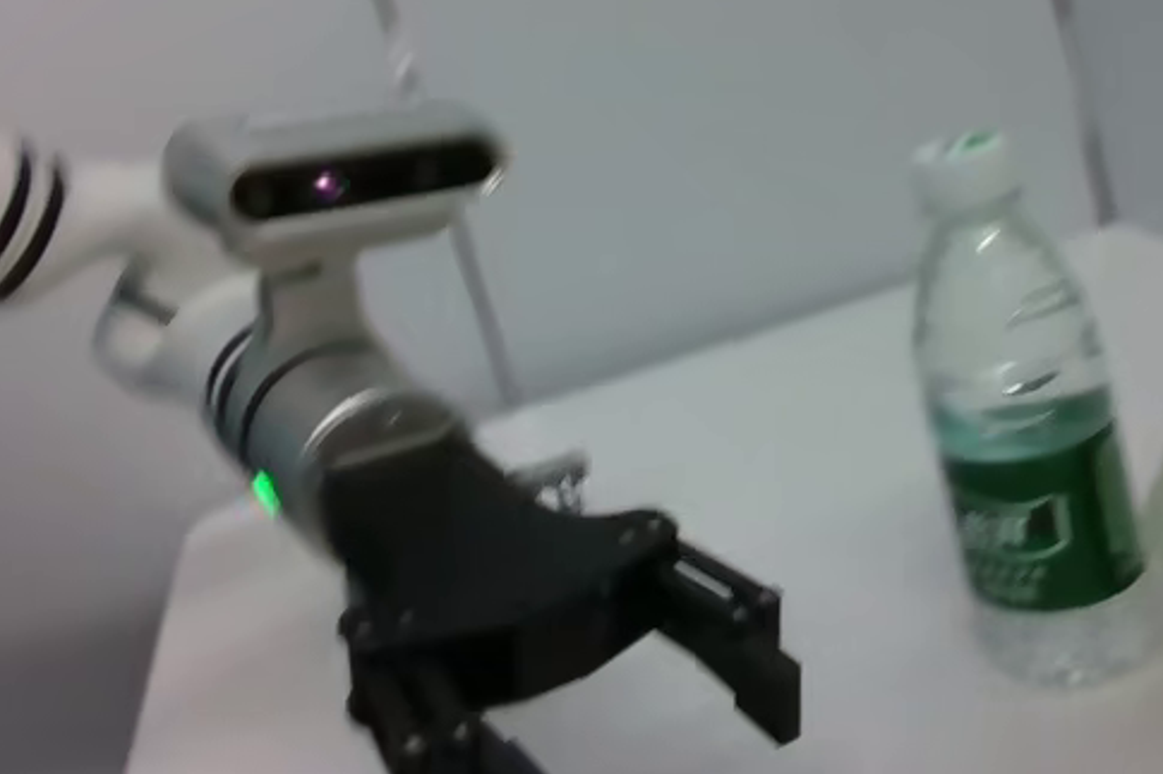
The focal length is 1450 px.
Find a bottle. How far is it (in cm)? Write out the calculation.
Position in the image: (1008, 346)
Edges: (957, 140), (1087, 683)
Size in the image = √((1087 − 957)² + (683 − 140)²) = 558 px
True size ≈ 18.1 cm
Depth = focal length × true size ÷ size in the image = 1450 × 18.1 ÷ 558 = 47.0 cm
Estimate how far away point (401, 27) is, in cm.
82.8
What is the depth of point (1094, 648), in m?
0.47
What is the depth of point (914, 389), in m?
0.75
